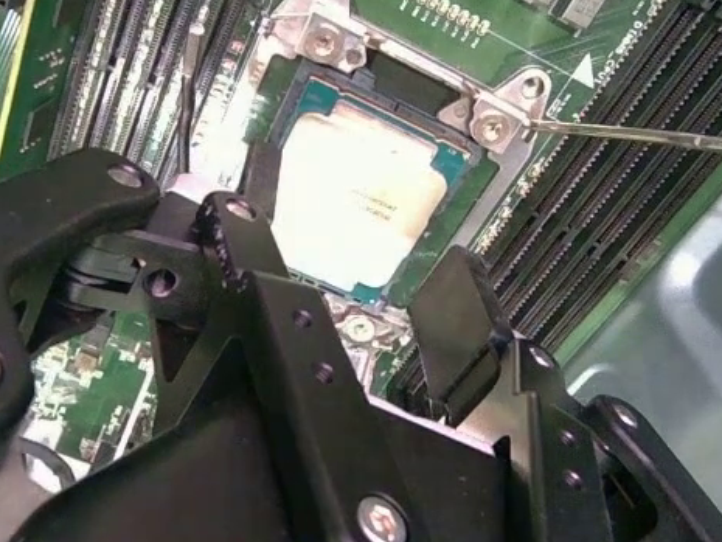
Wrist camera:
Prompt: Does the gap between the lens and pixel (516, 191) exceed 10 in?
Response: No

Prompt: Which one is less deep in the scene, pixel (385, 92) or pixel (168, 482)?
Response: Should be pixel (168, 482).

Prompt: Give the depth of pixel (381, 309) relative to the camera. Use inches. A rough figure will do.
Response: Its depth is about 7 in.

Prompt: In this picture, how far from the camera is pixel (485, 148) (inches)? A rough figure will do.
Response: It's roughly 6 in from the lens.

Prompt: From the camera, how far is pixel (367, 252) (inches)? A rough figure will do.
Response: It's 7 in away.

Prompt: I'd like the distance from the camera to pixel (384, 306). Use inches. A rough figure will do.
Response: Pixel (384, 306) sits about 7 in away.

